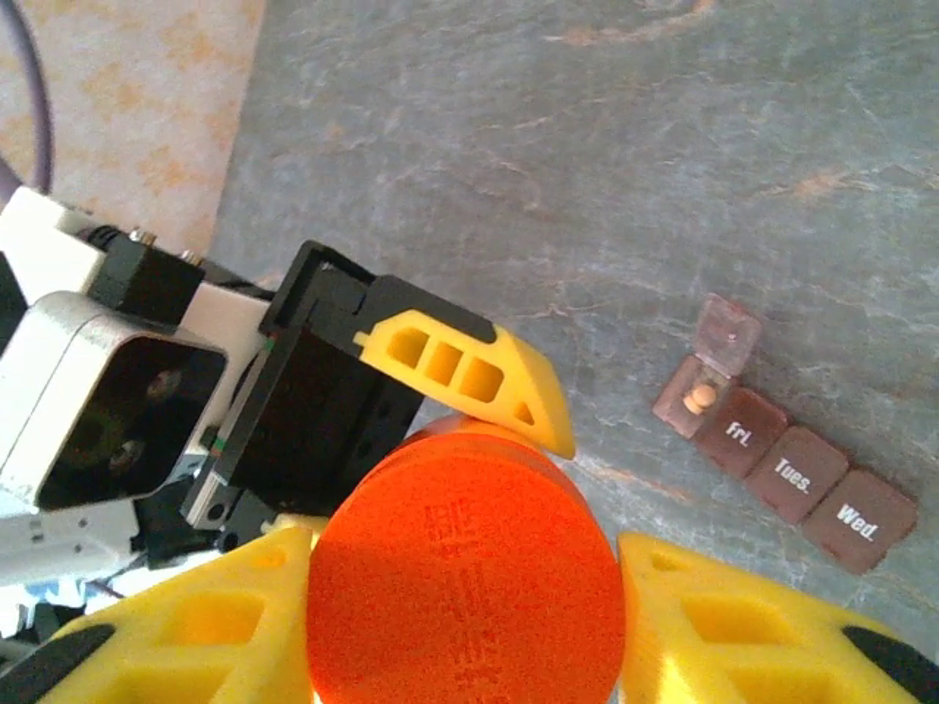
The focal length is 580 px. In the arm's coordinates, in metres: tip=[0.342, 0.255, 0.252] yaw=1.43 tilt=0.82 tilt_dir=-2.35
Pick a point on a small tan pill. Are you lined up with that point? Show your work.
Small tan pill: at (704, 396)
Where the gripper would land if lowered vertically: (477, 562)
Offset right in the picture: about -0.040 m (measured parallel to the ground, though from here the point appears right of the landing spot)
Offset up in the picture: about 0.011 m
Picture right, in the arm's axes = (cos(yaw), sin(yaw)) = (cos(1.43), sin(1.43)) = (0.140, 0.990)
Picture up, in the arm's axes = (-sin(yaw), cos(yaw)) = (-0.990, 0.140)
Move = offset right * picture right + offset up * picture up = -0.040 * (0.140, 0.990) + 0.011 * (-0.990, 0.140) = (-0.016, -0.038) m
Goal = tip + move = (0.342, 0.255) + (-0.016, -0.038) = (0.326, 0.217) m
Distance to move = sqrt((-0.016)^2 + (-0.038)^2) = 0.041 m
Lined up (within 0.02 m)? 0.041 >= 0.02, so no
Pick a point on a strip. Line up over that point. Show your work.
Strip: at (793, 470)
Where the gripper would land if lowered vertically: (477, 562)
Offset right in the picture: about 0.003 m
Offset up in the picture: about -0.019 m (measured parallel to the ground, though from here the point appears above the landing spot)
Picture right, in the arm's axes = (cos(yaw), sin(yaw)) = (cos(1.43), sin(1.43)) = (0.140, 0.990)
Picture up, in the arm's axes = (-sin(yaw), cos(yaw)) = (-0.990, 0.140)
Move = offset right * picture right + offset up * picture up = 0.003 * (0.140, 0.990) + (-0.019) * (-0.990, 0.140) = (0.019, 0.000) m
Goal = tip + move = (0.342, 0.255) + (0.019, 0.000) = (0.361, 0.255) m
Distance to move = sqrt(0.019^2 + 0.000^2) = 0.019 m
Lined up before the move (within 0.02 m)? 0.019 < 0.02, so yes
